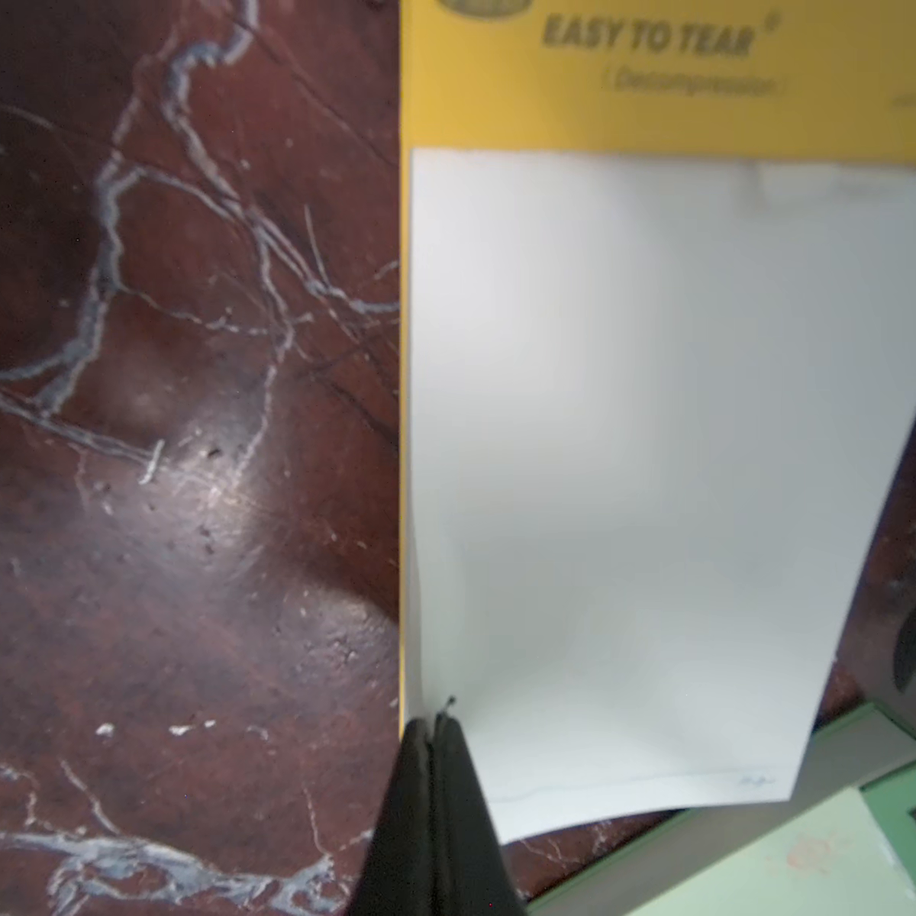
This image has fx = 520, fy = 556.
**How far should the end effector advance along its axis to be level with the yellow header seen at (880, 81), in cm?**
1.8 centimeters

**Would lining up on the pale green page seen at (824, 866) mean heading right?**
Yes

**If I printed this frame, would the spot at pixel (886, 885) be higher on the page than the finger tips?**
No

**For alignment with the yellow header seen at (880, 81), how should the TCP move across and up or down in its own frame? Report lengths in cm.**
5.8 centimeters right and 9.8 centimeters up

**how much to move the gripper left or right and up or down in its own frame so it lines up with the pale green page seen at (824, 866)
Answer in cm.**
10.1 centimeters right and 6.0 centimeters down

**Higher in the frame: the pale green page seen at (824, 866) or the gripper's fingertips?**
The gripper's fingertips

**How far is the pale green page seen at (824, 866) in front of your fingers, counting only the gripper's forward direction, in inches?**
0.5 inches

